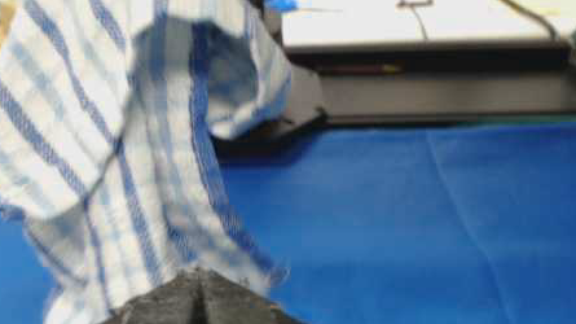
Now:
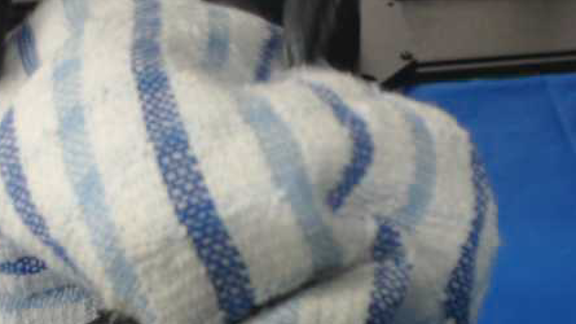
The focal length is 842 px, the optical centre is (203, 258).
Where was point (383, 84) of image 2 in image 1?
[299, 127]
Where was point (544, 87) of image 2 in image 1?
[424, 137]
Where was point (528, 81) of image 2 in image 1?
[413, 132]
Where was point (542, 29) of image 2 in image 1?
[429, 100]
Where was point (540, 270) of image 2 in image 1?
[407, 254]
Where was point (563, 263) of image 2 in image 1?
[425, 250]
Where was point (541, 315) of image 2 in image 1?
[405, 282]
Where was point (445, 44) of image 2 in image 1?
[353, 107]
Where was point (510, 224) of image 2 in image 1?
[388, 225]
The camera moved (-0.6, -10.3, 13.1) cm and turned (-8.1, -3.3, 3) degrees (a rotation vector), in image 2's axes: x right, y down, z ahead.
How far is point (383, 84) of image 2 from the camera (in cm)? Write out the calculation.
Same point in image 1: (299, 127)
Lens distortion: small
With the camera's turn undone = (299, 127) rotated by (8.1, 3.3, -3) degrees = (342, -7)
Shift in y = -7 - 84 = -91 px
Pixels from centre = -7 - 258 = -265 px
Depth = (focal length × move down - pixels from centre × move ahead) / shift = (842 × (-10.3) - (-265) × 13.1) / (-91) = (-8672.6 - (-3471.5)) / (-91) = -5201.1 / (-91) = 57.2 cm
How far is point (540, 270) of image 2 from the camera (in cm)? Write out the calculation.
Same point in image 1: (407, 254)
Lens distortion: small
With the camera's turn undone = (407, 254) rotated by (8.1, 3.3, -3) degrees = (458, 121)
Shift in y = 121 - 270 = -149 px
Pixels from centre = 121 - 258 = -137 px
Depth = (focal length × move down - pixels from centre × move ahead) / shift = (842 × (-10.3) - (-137) × 13.1) / (-149) = (-8672.6 - (-1794.7)) / (-149) = -6877.9 / (-149) = 46.2 cm
